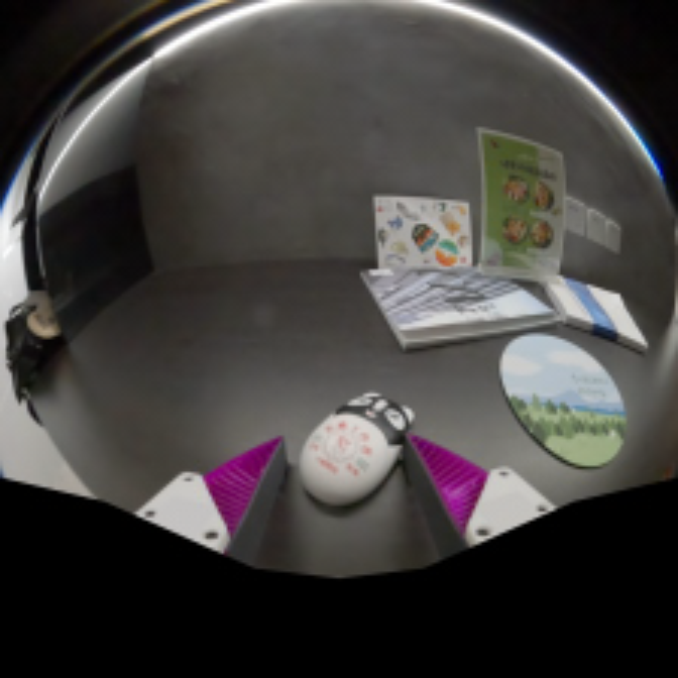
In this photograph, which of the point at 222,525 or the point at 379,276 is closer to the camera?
the point at 222,525

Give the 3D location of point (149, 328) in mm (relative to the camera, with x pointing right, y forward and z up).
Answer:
(-346, 391, 18)

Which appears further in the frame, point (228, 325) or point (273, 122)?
point (273, 122)

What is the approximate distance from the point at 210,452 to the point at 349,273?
417 mm

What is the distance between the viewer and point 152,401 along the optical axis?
0.24 metres

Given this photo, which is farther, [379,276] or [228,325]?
[379,276]

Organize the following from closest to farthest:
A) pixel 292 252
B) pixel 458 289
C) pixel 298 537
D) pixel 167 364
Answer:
pixel 298 537 < pixel 167 364 < pixel 458 289 < pixel 292 252

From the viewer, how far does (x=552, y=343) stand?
288 mm

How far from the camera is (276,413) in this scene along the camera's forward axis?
235 mm

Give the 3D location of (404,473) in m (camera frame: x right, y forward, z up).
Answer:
(0.049, 0.177, -0.102)

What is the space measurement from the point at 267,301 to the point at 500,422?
384mm

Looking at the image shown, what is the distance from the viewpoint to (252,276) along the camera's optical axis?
0.54 metres

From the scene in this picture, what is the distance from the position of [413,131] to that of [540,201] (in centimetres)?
30.0

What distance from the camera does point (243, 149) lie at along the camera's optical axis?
1.550ft

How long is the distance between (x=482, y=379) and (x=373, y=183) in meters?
0.45

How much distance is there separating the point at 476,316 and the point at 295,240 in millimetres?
438

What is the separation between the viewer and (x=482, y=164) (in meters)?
0.36

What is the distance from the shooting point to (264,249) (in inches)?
24.12

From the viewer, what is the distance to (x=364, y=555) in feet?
0.41

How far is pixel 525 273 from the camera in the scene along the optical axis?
45.4 centimetres

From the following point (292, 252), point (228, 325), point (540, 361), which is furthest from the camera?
point (292, 252)

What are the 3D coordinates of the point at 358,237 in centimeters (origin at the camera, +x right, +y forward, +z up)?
(4.3, 56.3, 22.5)

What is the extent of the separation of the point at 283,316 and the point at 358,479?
0.29m
